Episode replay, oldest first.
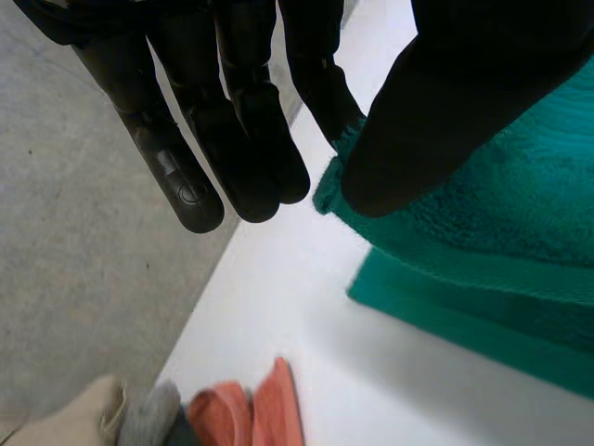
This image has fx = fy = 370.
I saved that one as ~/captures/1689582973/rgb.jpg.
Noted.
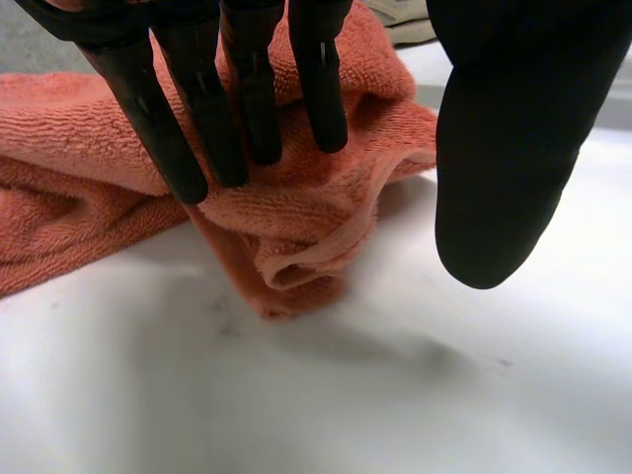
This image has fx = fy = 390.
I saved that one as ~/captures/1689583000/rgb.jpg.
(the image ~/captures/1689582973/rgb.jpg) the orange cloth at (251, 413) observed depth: 28.8 centimetres.
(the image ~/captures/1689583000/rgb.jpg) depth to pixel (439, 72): 43.6 centimetres.
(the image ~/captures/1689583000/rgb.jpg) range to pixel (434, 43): 57.4 centimetres.
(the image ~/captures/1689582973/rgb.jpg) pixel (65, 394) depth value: 53.2 centimetres.
